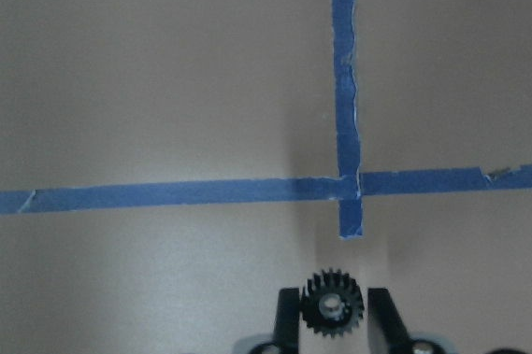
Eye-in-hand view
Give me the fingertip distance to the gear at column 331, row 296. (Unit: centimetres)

Distance from the fingertips to the gear at column 331, row 296: 1.8 cm.

